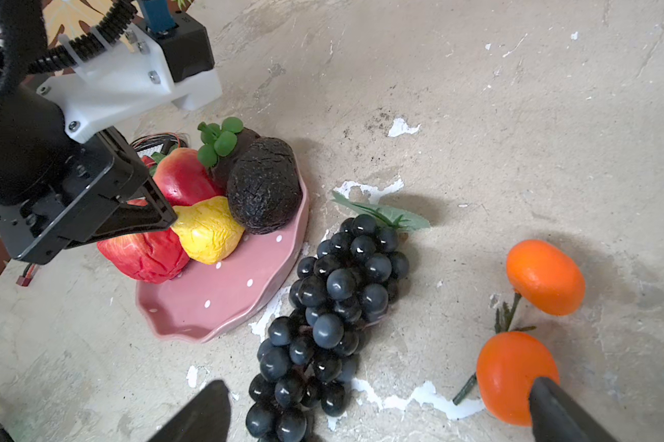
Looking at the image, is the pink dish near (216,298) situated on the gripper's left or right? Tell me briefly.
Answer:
Hmm, left.
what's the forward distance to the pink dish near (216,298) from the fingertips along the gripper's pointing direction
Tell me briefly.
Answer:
Around 177 millimeters forward.
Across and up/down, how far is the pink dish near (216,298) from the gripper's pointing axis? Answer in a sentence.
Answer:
Move the gripper 144 millimeters left and 119 millimeters down.
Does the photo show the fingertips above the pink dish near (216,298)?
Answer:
No.
